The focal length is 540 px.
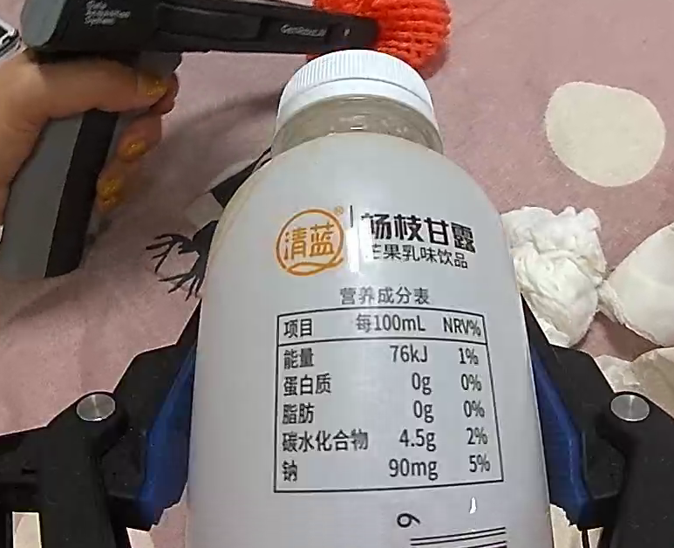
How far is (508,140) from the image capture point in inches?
10.02

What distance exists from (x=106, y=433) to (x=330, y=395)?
0.04m

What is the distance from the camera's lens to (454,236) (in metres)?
0.09

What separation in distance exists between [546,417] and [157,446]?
0.06 meters

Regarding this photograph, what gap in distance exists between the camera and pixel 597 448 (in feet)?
0.24

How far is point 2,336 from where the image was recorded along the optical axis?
8.72 inches

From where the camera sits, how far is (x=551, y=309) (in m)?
0.20

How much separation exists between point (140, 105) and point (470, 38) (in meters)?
0.21

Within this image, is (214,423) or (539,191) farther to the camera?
(539,191)

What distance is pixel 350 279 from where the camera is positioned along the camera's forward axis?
7.9 centimetres

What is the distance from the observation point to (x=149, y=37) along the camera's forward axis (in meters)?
0.17

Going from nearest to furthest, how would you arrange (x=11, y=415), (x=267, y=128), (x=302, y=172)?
(x=302, y=172), (x=11, y=415), (x=267, y=128)

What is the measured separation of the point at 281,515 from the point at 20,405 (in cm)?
18.3

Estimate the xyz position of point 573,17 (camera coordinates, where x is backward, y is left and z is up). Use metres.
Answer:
(-0.300, -0.157, 0.164)

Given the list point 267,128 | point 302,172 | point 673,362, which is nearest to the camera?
point 302,172

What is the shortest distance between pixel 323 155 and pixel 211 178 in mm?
190

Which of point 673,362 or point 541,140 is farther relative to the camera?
point 541,140

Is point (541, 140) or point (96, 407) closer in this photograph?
point (96, 407)

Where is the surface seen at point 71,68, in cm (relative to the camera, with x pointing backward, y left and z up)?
(-16.6, 9.7, 6.9)

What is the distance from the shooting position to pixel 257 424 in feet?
0.24

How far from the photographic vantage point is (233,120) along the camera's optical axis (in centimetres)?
30.0

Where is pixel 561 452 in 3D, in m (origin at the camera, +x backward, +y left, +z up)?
(-0.075, -0.034, -0.029)
